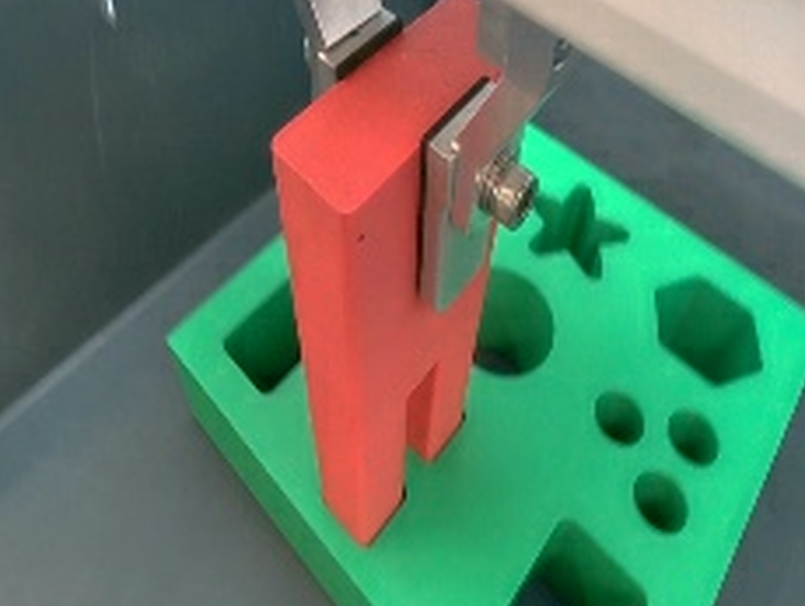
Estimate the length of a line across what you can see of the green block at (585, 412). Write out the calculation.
True size ≈ 24.5 cm
Opposite edges: (339, 601), (759, 280)
Size in the image = √((759 - 339)² + (601 - 280)²) = 529 px
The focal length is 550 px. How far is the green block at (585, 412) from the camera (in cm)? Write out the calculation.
Depth = focal length · true size / size in the image = 550 · 24.5 / 529 = 25.5 cm
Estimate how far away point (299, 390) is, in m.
0.247
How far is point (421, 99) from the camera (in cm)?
11.6
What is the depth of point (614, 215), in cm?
30.4
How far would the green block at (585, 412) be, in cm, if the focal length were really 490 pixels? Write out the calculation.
Depth = focal length · true size / size in the image = 490 · 24.5 / 529 = 22.7 cm
